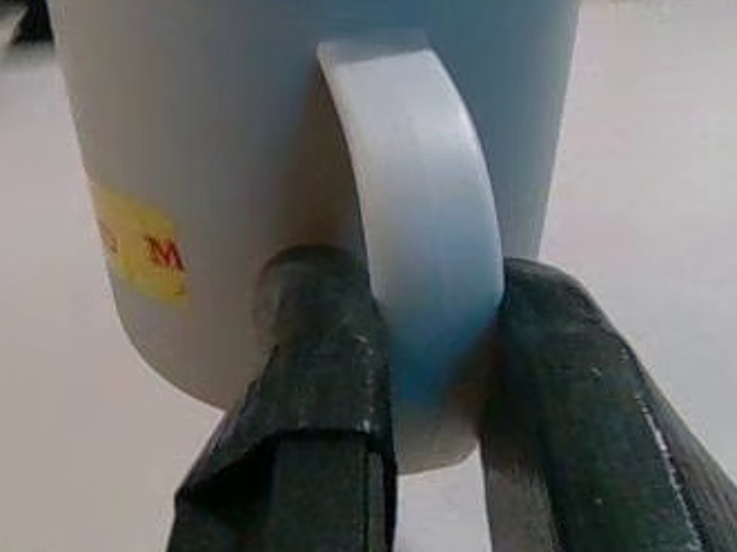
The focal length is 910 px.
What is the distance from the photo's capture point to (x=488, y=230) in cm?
8.6

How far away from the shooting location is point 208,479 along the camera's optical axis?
0.068 metres

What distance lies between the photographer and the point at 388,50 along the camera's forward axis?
0.311 ft

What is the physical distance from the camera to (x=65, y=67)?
0.122 meters

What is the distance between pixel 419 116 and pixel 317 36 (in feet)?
0.057

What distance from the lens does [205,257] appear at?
0.119 meters

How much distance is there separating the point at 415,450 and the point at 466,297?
0.062 feet

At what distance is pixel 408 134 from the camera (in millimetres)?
85

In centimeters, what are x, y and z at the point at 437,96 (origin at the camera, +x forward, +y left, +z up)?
(8.8, -0.7, 1.8)

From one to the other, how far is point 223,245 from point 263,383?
45 mm

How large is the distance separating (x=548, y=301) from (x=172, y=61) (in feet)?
0.165

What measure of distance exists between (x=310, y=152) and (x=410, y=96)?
0.019 metres

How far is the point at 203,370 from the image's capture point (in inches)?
5.25

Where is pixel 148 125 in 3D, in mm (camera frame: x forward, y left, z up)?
(110, 27, 19)

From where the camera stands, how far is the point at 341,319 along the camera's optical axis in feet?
0.272

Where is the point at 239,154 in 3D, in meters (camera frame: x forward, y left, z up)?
(0.106, 0.015, 0.014)

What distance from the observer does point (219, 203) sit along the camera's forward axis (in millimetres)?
112
